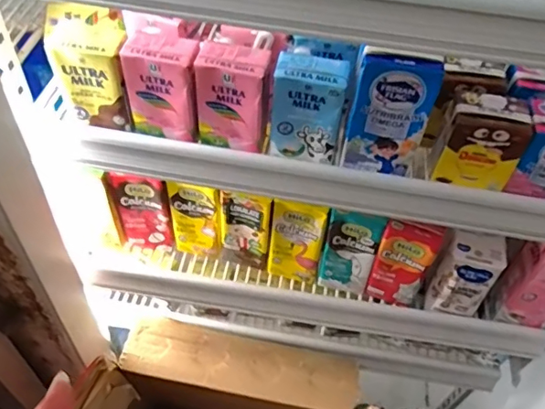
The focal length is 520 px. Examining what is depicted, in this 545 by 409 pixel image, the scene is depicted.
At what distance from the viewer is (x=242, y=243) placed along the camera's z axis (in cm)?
53.6

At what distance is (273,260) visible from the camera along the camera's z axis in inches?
21.43

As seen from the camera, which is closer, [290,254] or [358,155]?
[358,155]

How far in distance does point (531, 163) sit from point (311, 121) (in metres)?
0.161

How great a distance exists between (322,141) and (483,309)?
0.297 meters

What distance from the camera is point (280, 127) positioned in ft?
1.254

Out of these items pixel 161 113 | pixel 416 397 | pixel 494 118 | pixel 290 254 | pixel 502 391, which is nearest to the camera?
pixel 494 118

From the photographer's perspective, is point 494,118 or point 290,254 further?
point 290,254

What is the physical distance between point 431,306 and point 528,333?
93mm

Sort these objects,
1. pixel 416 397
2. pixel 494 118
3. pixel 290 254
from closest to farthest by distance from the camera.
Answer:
1. pixel 494 118
2. pixel 290 254
3. pixel 416 397

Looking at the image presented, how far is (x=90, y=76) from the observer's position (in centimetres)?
37.8

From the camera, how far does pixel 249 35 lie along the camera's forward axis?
0.385 metres

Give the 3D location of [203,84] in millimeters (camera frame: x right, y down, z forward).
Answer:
(-49, -85, 365)

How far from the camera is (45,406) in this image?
23.7 cm

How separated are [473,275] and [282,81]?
25.8cm

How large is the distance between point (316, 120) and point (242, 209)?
15.0 centimetres

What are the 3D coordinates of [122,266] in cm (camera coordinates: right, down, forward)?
(-16.2, 6.7, 55.9)

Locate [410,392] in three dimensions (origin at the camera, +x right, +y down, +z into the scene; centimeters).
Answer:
(25.7, 35.0, 98.3)

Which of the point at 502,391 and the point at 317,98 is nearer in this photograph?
the point at 317,98

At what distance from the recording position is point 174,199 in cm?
50.7

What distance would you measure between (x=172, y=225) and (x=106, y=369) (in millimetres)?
158

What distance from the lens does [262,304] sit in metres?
0.563

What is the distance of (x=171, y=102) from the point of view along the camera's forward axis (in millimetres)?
383
